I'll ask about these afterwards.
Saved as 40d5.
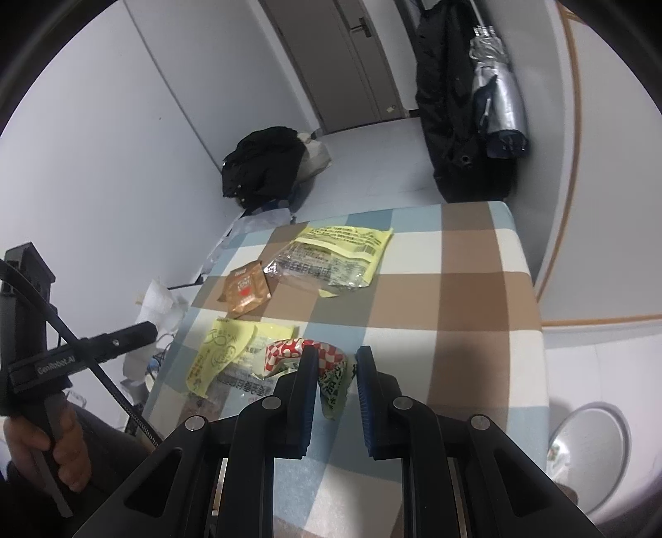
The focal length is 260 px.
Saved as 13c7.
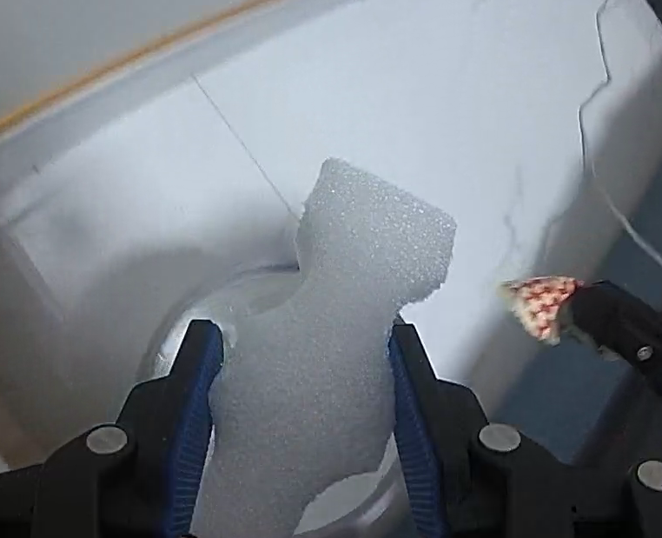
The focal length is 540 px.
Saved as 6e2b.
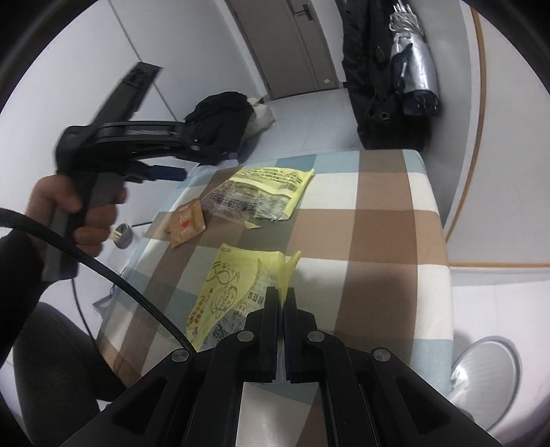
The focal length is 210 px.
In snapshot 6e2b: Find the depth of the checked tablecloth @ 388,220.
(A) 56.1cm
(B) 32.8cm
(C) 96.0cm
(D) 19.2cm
D
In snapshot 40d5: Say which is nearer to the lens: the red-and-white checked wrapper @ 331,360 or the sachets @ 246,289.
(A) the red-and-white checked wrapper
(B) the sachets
A
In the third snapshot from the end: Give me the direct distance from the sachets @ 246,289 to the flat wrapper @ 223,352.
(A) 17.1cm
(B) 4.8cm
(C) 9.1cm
C
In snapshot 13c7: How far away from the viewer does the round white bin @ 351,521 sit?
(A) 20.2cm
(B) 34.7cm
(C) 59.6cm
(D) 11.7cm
B
